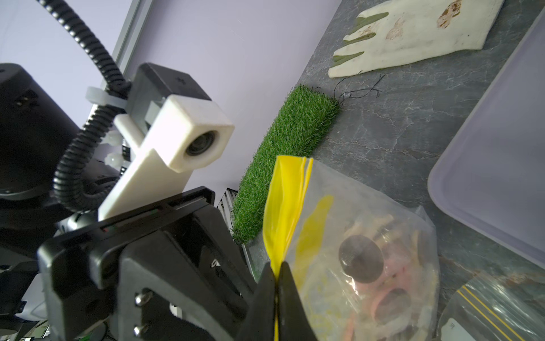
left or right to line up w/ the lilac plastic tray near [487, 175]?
right
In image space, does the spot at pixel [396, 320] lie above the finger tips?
no
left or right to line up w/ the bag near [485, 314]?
right
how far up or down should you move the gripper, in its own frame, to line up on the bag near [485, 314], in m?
0.086 down
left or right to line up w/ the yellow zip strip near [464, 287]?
right
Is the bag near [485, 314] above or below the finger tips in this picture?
below
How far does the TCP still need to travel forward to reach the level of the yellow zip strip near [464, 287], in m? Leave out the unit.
0.047
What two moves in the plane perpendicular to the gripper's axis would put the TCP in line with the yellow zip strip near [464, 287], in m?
0.171 to the right and 0.080 down
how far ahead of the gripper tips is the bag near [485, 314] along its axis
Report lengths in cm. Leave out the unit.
2.9
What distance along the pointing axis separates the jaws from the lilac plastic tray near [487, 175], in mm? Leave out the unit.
97
